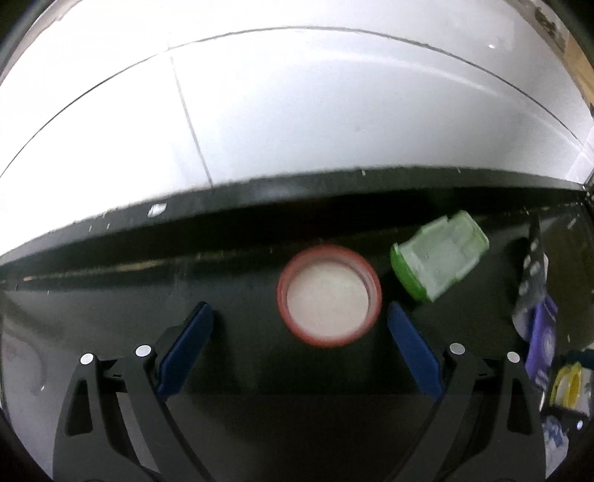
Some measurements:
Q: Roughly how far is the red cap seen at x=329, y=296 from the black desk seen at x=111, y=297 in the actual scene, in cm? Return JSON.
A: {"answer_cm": 15.1}
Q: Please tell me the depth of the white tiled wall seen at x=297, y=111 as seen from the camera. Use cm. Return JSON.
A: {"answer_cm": 9.1}
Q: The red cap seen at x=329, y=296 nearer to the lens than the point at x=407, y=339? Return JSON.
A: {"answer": false}
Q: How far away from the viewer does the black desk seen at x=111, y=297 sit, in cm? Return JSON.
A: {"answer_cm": 12.0}
